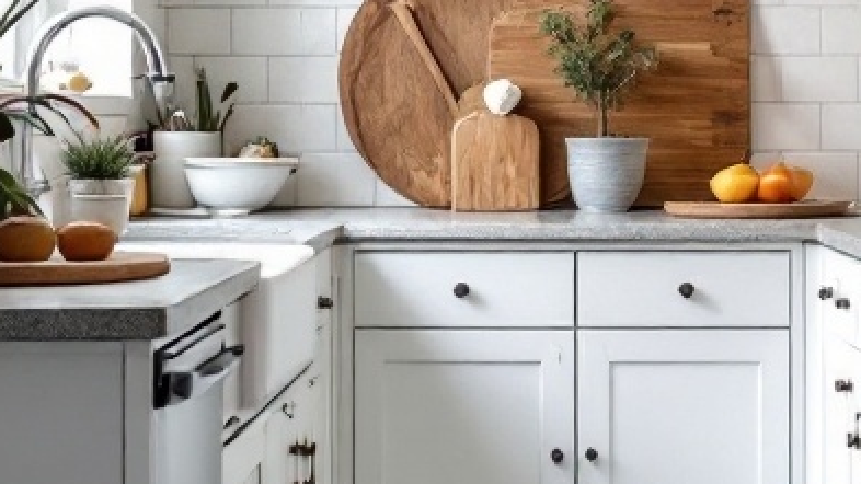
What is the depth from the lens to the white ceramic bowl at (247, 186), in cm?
444.5
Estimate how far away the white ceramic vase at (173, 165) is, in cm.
455.5
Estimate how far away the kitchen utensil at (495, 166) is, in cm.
467.6
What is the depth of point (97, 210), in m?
3.109
